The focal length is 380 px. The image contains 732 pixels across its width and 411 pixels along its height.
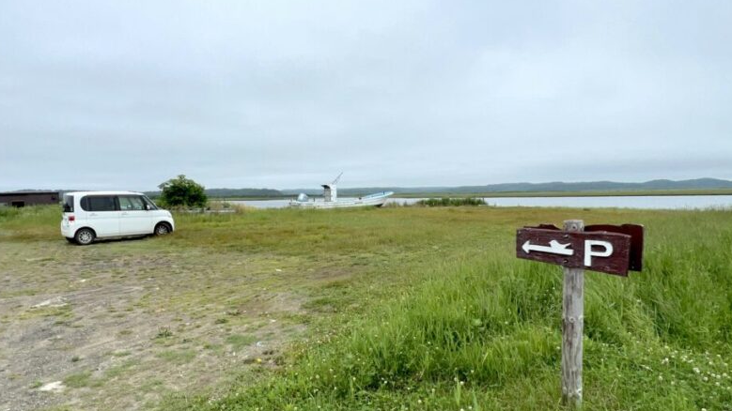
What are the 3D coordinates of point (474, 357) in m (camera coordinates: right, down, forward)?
(0.81, 1.16, 2.85)

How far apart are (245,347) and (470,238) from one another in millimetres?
10087

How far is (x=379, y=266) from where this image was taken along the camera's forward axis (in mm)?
7984

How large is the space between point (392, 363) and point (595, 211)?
109 feet

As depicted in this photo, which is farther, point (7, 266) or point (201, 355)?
point (7, 266)

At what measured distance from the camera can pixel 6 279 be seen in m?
6.98

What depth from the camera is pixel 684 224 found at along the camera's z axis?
31.9 ft

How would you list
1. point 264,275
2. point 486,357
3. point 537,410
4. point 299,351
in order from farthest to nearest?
point 264,275
point 299,351
point 486,357
point 537,410

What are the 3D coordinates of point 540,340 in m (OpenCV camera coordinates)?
(1.37, 1.07, 3.00)

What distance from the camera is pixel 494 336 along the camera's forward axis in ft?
10.6

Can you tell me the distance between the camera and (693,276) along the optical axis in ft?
14.7

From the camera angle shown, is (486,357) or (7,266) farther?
(7,266)

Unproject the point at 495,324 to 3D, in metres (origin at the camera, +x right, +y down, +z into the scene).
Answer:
(1.19, 1.11, 3.52)

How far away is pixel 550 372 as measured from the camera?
2625 millimetres

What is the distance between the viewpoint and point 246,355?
3.54 m

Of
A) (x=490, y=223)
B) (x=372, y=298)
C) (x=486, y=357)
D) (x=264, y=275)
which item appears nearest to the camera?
(x=486, y=357)

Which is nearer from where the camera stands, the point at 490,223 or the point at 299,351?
the point at 299,351

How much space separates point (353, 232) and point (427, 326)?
11782 millimetres

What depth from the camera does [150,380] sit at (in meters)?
3.05

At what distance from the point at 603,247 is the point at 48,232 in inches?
795

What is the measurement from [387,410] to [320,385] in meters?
0.57

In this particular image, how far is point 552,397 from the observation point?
2.34 metres

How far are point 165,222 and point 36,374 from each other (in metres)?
12.2
